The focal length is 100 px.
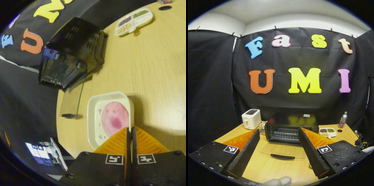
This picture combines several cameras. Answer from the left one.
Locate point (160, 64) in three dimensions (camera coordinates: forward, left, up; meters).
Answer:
(0.137, -0.119, 0.061)

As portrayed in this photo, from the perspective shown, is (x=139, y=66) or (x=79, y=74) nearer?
(x=139, y=66)

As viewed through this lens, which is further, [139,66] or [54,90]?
[54,90]

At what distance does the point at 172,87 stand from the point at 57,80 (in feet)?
1.792

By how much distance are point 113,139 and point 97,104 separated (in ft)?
0.445

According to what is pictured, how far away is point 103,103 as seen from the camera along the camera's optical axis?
0.731 feet

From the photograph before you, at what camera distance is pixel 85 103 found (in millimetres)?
350

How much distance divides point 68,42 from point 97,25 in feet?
1.455

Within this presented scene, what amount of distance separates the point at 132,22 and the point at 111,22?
1.276ft

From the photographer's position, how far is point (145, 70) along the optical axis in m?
0.165

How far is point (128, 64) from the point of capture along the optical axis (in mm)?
210

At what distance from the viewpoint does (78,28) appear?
28.3cm

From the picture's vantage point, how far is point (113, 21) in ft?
1.578

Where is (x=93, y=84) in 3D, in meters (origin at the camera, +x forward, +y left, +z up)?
(0.330, -0.002, 0.034)

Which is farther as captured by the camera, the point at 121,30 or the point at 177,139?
the point at 121,30

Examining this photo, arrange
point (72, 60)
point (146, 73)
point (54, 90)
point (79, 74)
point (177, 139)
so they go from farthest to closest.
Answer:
point (54, 90), point (79, 74), point (72, 60), point (146, 73), point (177, 139)

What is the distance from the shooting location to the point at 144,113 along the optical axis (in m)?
0.147

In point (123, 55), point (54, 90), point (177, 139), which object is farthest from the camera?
point (54, 90)

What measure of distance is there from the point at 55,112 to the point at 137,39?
1.111m

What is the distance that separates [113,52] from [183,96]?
0.827 ft

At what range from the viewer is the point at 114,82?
0.237m

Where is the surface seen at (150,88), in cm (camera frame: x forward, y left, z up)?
(14.7, -10.0, 1.0)

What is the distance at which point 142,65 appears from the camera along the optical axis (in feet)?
0.567
